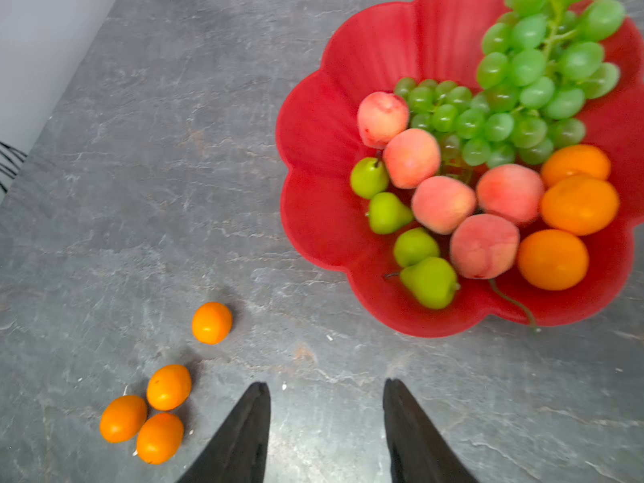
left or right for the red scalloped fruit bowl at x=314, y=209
Left
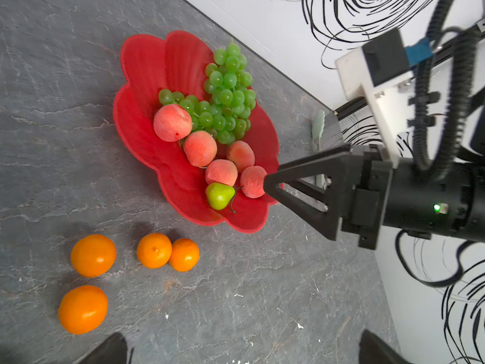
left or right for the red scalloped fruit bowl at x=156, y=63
Left
